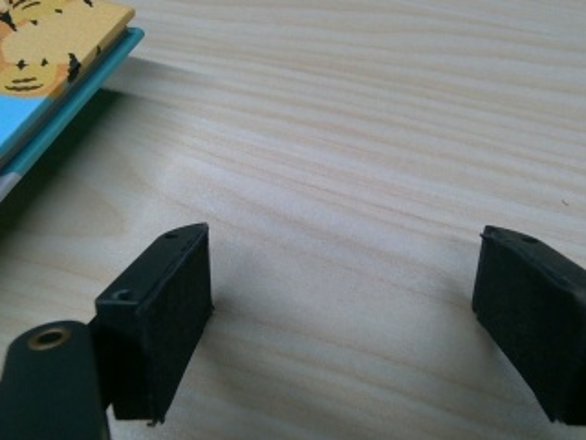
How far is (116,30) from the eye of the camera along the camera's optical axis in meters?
0.120

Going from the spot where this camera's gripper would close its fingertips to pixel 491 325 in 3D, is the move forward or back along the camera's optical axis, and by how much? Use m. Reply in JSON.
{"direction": "back", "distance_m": 0.018}

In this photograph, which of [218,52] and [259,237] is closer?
[259,237]

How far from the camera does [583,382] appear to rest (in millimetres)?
61

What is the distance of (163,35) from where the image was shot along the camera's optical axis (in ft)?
0.536

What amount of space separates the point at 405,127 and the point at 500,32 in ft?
0.230

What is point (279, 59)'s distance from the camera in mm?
155

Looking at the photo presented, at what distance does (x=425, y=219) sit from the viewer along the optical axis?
11.7cm

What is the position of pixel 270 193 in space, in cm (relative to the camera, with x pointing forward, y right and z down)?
(12.3, -0.7, -0.8)

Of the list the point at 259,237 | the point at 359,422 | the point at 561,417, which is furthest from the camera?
the point at 259,237

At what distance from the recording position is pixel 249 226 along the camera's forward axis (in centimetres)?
11.8

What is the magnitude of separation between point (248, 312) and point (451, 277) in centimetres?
5.6

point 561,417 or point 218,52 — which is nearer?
point 561,417

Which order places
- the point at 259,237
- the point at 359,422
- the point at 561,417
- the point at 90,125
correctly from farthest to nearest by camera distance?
the point at 90,125 → the point at 259,237 → the point at 359,422 → the point at 561,417

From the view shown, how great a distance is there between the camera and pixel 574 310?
0.061 metres

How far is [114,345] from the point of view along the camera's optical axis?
0.202 ft

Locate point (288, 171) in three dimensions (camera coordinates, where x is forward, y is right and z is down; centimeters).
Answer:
(12.7, -0.1, -1.5)

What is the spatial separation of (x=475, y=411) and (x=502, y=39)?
14.2 cm

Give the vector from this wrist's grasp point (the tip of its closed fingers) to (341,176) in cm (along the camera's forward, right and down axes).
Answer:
(1.3, 0.4, -2.0)

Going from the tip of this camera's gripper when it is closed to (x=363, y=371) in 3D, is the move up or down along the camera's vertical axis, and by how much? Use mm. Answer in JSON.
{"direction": "down", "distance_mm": 30}

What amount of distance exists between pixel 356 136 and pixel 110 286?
0.310ft

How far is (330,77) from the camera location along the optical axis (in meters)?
0.149

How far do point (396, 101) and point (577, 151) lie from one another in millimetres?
62

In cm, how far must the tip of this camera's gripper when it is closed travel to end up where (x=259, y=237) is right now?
2.2

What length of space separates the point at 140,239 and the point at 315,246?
5.1 centimetres

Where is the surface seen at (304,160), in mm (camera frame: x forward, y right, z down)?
(129, 4, -19)

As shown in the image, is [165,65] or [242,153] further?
[165,65]
